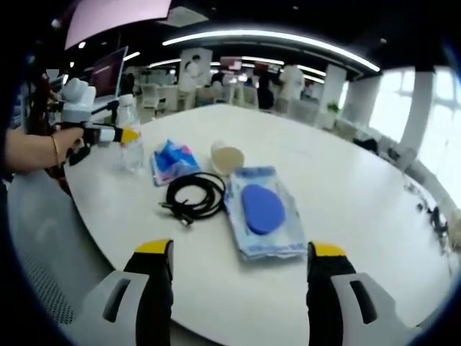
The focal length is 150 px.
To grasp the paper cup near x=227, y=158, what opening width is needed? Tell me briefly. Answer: The paper cup near x=227, y=158 has a width of 6.9 centimeters.
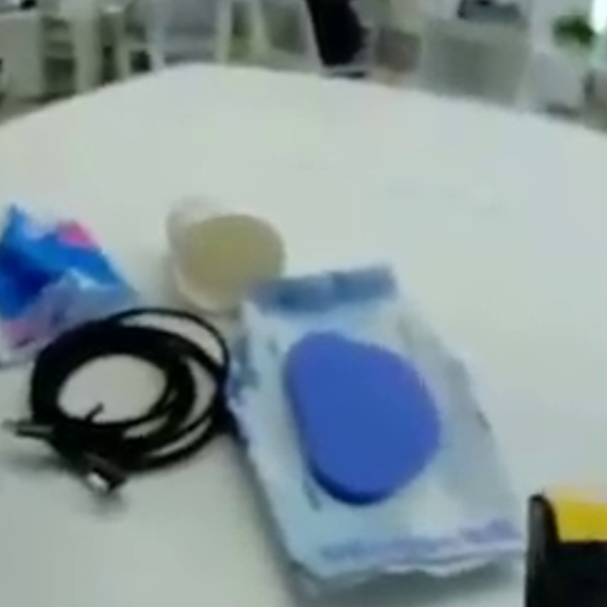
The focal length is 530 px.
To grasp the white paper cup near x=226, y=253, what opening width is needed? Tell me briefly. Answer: The white paper cup near x=226, y=253 has a width of 7.1 centimeters.
